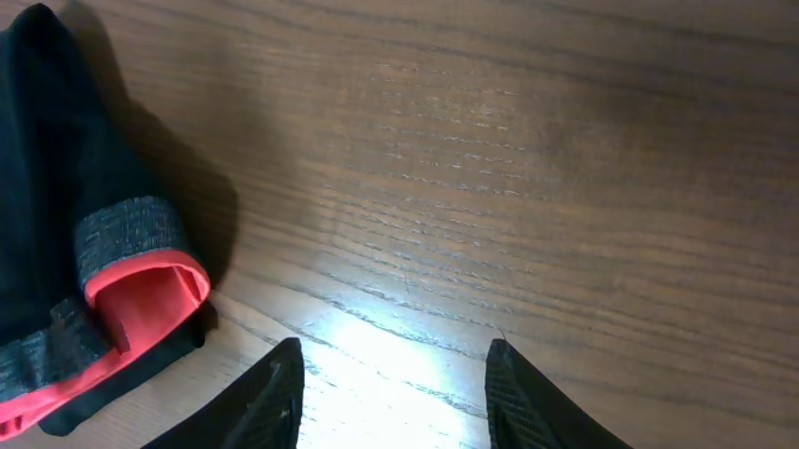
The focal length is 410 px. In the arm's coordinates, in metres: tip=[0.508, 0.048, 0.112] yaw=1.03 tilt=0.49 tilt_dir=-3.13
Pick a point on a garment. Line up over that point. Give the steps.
Garment: at (104, 278)
Where the gripper would land: (459, 285)
Offset right in the picture ≈ -0.178 m
Offset up in the picture ≈ 0.004 m
Picture right, in the arm's axes = (cos(yaw), sin(yaw)) = (cos(1.03), sin(1.03)) = (0.515, 0.857)
Picture up, in the arm's axes = (-sin(yaw), cos(yaw)) = (-0.857, 0.515)
Move = offset right × picture right + offset up × picture up = -0.178 × (0.515, 0.857) + 0.004 × (-0.857, 0.515) = (-0.095, -0.150) m
Goal = tip + move = (0.508, 0.048) + (-0.095, -0.150) = (0.413, -0.102) m
Length of the move = √((-0.095)² + (-0.150)²) = 0.178 m
Lined up before the move (within 0.02 m)? 0.178 ≥ 0.02, so no
